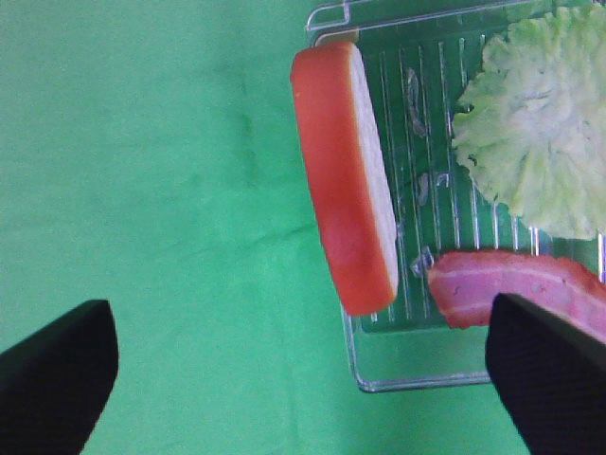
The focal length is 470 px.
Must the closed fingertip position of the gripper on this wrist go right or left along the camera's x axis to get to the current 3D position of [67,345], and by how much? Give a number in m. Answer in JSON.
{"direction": "left", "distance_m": 0.048}

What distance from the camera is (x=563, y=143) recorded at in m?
0.251

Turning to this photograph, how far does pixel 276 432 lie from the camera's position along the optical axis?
0.325 metres

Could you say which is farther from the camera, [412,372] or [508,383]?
[412,372]

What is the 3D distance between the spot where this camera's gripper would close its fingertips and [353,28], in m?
0.158

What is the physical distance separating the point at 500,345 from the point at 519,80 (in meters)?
0.197

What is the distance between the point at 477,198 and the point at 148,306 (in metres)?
0.221

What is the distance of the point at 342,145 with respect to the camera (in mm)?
145

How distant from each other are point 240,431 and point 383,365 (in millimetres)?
111

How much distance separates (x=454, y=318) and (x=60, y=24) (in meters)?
0.297

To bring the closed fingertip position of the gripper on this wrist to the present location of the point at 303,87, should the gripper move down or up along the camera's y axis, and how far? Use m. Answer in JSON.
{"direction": "up", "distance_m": 0.068}

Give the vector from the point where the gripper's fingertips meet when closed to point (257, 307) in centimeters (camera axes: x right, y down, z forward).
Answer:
(-2.9, 3.4, 18.6)

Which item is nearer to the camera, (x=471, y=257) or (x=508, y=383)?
(x=508, y=383)

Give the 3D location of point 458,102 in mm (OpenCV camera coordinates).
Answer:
(91, -60, 271)

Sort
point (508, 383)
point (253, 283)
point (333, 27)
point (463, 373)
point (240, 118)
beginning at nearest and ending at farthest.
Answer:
point (508, 383) → point (333, 27) → point (463, 373) → point (240, 118) → point (253, 283)

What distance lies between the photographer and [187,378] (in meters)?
0.321

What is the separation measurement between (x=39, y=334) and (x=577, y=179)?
0.827 ft

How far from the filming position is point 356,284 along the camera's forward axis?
0.159 m

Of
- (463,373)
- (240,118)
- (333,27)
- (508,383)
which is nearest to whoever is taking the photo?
(508,383)

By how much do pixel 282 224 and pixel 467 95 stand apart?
0.133 meters

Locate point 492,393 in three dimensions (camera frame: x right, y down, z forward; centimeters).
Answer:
(12.5, 12.2, 30.7)

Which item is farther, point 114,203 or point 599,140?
point 114,203

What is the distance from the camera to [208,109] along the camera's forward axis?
0.926 feet

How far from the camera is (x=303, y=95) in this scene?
0.144 m

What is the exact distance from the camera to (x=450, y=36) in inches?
10.38

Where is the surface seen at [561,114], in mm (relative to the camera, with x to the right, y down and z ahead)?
(138, -49, 251)

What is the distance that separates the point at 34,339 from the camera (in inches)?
3.74
